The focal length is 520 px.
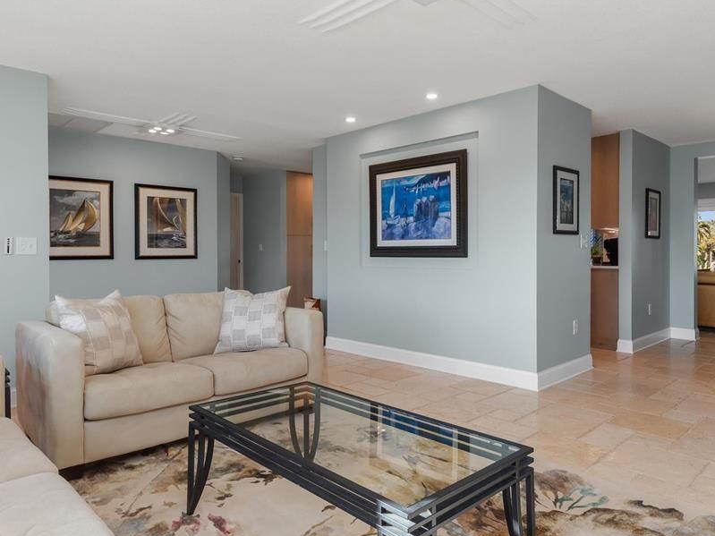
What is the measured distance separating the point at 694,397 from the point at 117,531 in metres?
3.95

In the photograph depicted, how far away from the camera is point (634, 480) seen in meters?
2.52

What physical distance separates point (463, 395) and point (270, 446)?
8.38ft

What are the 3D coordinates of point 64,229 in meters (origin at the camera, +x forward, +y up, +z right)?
(5.64, 0.41, -3.10)

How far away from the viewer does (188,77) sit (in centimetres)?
391

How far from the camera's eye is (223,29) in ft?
10.0

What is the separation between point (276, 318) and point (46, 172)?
203 centimetres

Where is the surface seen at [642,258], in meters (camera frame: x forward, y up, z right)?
(5.94, 0.12, 3.29)

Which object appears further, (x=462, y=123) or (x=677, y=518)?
(x=462, y=123)

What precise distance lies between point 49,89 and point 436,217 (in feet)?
11.1

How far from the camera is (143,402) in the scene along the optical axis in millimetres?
2749

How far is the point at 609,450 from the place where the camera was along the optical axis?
2915mm

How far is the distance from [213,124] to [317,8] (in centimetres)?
292

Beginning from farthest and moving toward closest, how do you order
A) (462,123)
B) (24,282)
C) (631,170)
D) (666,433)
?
(631,170), (462,123), (24,282), (666,433)

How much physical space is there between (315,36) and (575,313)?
3.27m

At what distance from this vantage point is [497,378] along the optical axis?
4.44 metres

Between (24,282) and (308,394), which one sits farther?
(24,282)

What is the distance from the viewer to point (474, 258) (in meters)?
4.60

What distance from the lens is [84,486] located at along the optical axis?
2.50 meters

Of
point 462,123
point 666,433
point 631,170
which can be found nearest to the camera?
point 666,433

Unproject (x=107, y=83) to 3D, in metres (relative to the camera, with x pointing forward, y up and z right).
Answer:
(4.07, 1.43, -1.92)

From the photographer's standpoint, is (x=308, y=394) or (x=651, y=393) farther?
(x=651, y=393)

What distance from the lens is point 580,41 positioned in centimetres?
318
